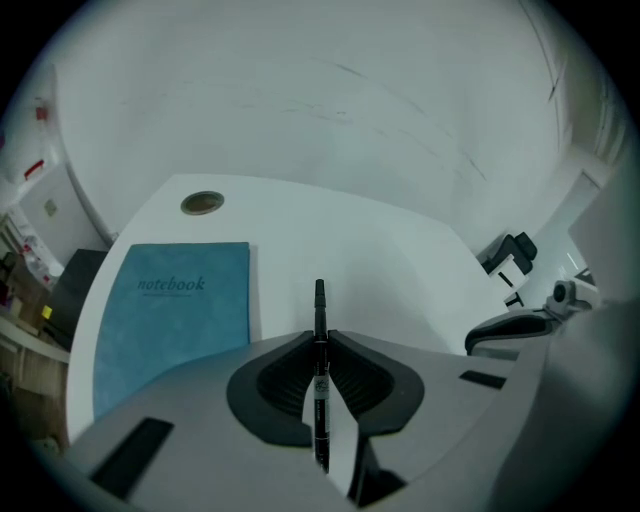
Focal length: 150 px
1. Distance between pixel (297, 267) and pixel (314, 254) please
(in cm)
Looks like 3.1cm.
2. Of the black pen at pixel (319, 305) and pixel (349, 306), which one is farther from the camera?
It would be pixel (349, 306).
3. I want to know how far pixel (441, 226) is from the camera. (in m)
Its depth is about 0.463m.
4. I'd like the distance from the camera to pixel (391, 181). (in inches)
That's 21.3in.
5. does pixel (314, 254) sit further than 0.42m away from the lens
nope
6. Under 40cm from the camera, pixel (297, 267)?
yep
